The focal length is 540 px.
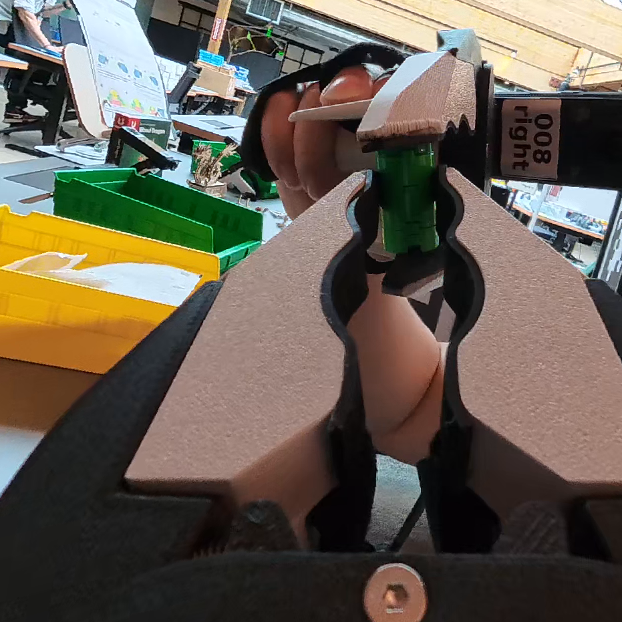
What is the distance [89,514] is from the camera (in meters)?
0.072

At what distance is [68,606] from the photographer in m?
0.065

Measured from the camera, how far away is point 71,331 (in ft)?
2.103

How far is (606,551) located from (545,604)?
1.2 cm

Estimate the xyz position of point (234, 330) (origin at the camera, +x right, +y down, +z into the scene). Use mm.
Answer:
(-11, 2, 91)

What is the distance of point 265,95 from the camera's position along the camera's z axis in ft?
0.734

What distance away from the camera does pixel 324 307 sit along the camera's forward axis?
0.299ft

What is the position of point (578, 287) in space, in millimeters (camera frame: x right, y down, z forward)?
(47, -4, 86)

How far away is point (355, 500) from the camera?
18.48 inches

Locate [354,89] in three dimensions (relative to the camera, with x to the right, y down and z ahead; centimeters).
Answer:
(1.8, -8.4, 19.0)

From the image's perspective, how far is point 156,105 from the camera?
1.614 meters

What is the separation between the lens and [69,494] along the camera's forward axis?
2.91 inches

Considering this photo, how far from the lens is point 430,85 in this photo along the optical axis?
13.4 cm
